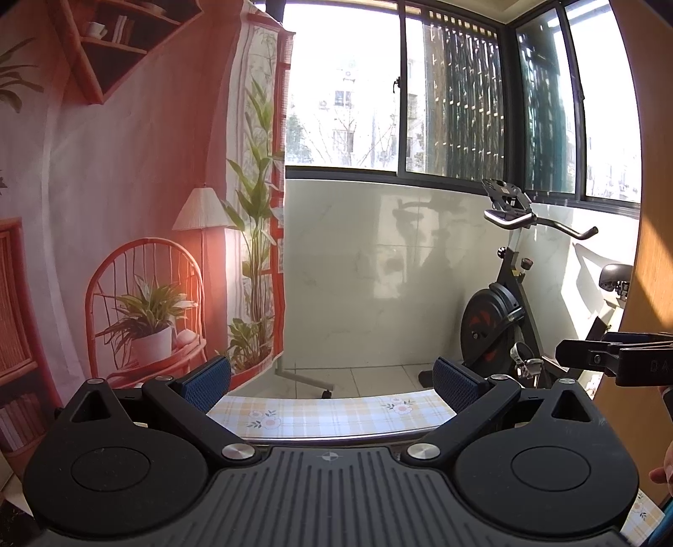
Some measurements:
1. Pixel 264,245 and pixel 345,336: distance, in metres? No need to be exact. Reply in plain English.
Between pixel 264,245 and pixel 345,336, the distance is 0.69 metres.
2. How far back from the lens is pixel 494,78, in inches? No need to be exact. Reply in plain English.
From the lens, pixel 494,78 is about 59 inches away.
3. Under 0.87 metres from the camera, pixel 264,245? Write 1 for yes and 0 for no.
0
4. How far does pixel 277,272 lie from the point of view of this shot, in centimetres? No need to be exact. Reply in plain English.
The estimated depth of pixel 277,272 from the camera is 131 centimetres.
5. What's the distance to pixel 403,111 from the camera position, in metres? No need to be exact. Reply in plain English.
The estimated depth of pixel 403,111 from the camera is 1.48 metres.
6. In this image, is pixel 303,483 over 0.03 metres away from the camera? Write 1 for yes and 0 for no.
1
